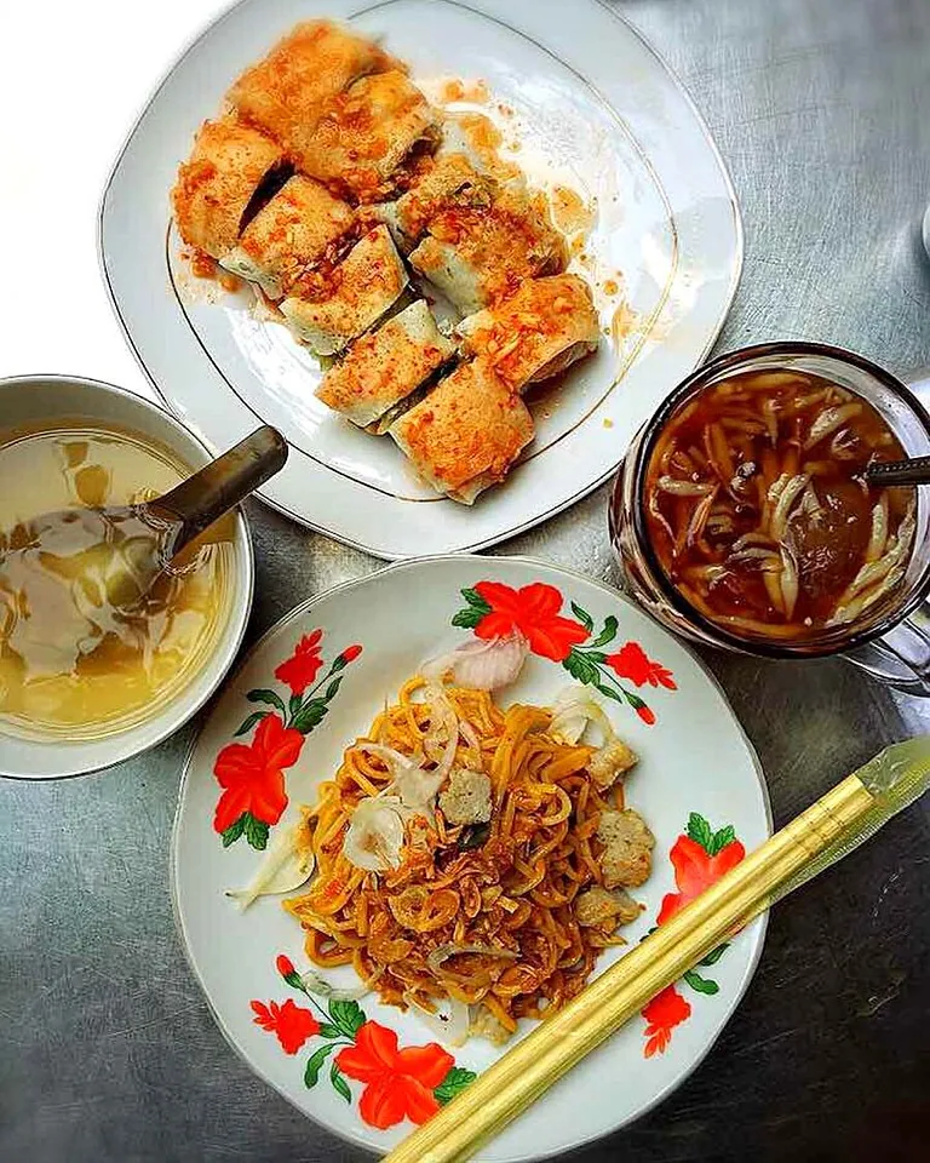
> So how far away from us is the sliced onion @ (482, 663) in this picture (meters)?
0.573 m
> What's the z-distance of the spoon handle @ (222, 485) from the camera (meters)?
0.512 m
> How much is the distance from pixel (372, 717) to the stir-fried noodle dish @ (474, 854) (meters)?
0.063 m
> Taking depth into account, what's the distance between the spoon handle @ (222, 485) and the sliced onion @ (482, 663) (meters)?
0.118 m
> How distant is pixel (4, 815) from pixel (564, 791) (meters)?
0.215 m
> Tell me how far into the scene the stir-fried noodle dish sits, measured from the camera. I need it in meters.
0.561 m
> What's the distance from my viewpoint to pixel (4, 815) (meters)?
0.620 m
